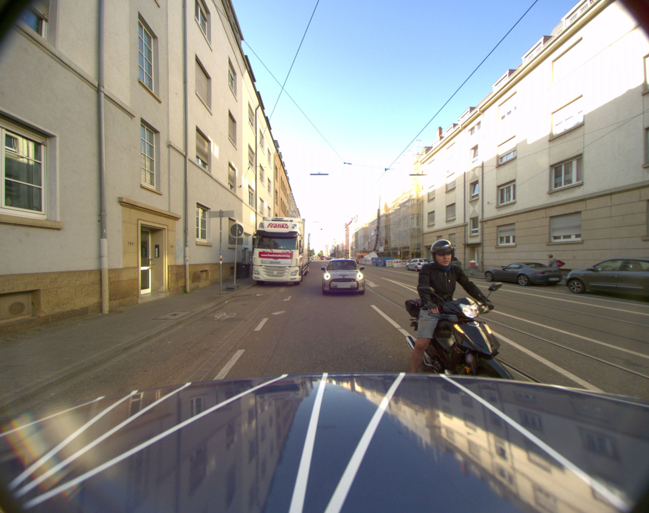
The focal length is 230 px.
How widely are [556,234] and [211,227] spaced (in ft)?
66.6

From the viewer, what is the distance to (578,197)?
42.1 feet

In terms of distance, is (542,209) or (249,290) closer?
(249,290)

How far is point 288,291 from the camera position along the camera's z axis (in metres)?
11.0

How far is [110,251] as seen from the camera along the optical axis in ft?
19.2

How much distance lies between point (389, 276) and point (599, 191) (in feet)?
40.3

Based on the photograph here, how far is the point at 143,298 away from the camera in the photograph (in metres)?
7.56

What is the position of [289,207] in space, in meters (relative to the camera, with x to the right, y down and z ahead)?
(-7.31, -10.31, 45.80)

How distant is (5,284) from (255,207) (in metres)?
16.7

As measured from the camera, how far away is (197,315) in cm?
624

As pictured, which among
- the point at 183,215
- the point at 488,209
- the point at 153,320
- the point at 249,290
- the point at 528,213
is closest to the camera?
the point at 153,320

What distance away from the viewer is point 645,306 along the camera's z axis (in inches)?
305

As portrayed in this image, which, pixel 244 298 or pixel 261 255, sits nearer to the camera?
pixel 244 298

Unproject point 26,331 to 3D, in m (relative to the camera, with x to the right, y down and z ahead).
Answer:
(-5.42, 1.31, 4.13)

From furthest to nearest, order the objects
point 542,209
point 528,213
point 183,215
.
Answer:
1. point 528,213
2. point 542,209
3. point 183,215

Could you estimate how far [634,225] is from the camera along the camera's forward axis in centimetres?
1053

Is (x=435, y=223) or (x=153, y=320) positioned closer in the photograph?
(x=153, y=320)

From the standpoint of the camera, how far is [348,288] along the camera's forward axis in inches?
338

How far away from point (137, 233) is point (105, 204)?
3.84ft

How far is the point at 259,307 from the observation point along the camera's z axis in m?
7.66

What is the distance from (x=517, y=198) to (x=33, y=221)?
23.4 meters

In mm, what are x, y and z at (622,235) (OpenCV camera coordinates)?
(14258, -1108, 10946)

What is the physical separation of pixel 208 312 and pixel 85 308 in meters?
2.55
